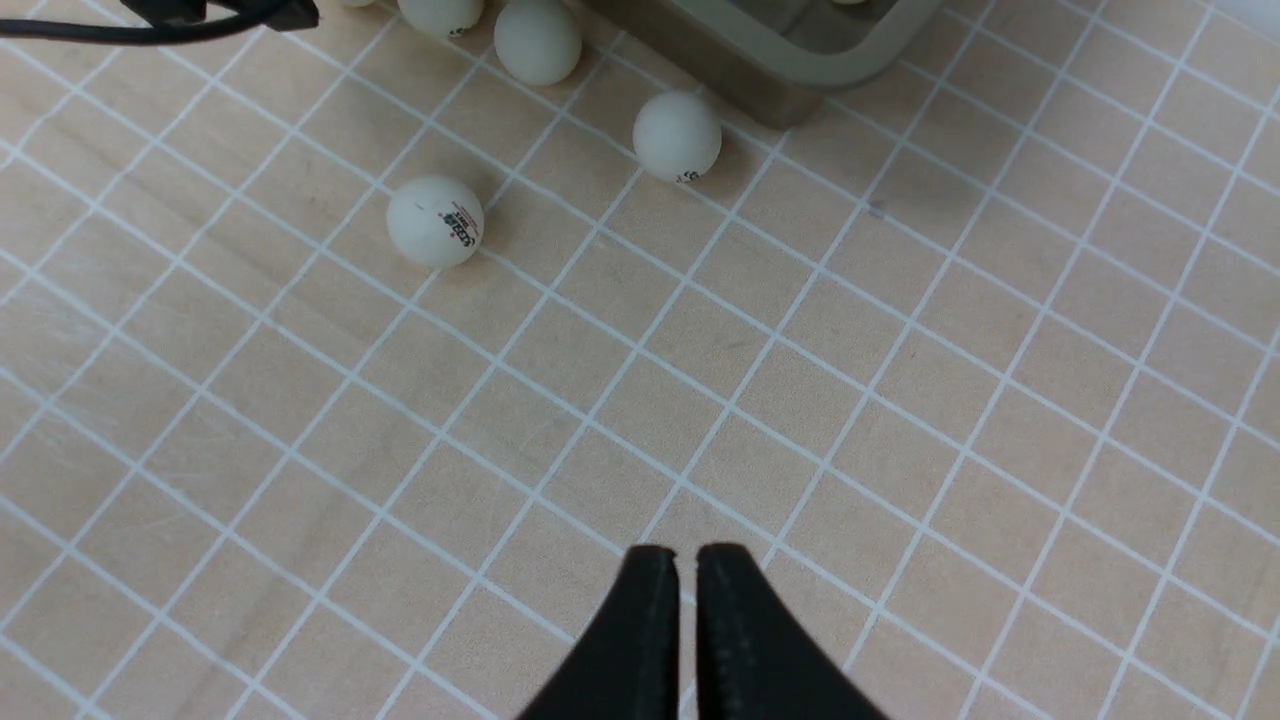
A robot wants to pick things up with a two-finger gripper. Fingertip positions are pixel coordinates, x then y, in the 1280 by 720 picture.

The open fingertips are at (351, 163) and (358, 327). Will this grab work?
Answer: No

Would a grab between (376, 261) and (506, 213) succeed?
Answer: Yes

